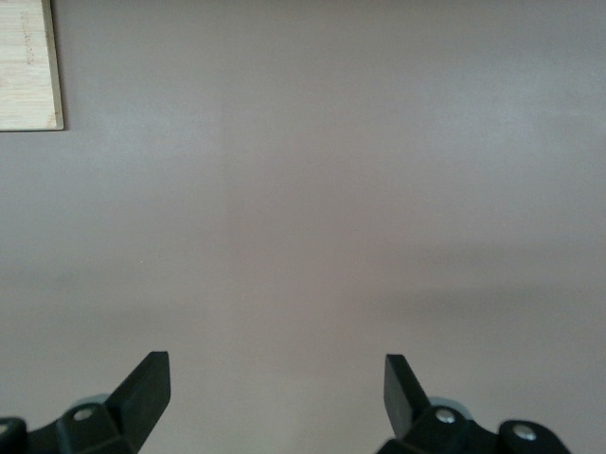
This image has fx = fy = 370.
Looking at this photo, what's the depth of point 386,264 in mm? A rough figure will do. 564
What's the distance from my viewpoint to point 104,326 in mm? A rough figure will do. 582
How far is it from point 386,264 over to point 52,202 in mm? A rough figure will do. 519
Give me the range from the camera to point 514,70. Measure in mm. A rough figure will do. 521
